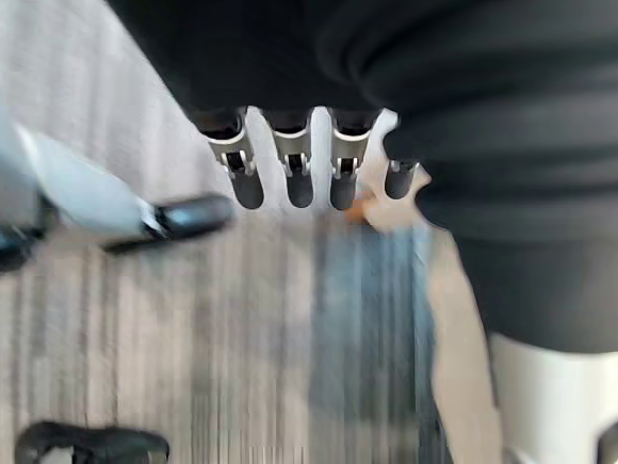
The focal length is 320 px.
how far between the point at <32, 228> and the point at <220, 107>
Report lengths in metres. About 0.239 m, straight-line.
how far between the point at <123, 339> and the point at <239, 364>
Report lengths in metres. About 0.175 m, straight-line.
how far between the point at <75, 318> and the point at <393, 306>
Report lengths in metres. About 0.509 m, straight-line.
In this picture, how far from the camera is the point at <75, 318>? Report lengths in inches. I'd estimate 18.6 in.
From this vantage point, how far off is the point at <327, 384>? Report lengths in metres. The camera is 0.561 m from the point at <327, 384>.
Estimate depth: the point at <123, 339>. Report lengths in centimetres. About 48.7 cm.
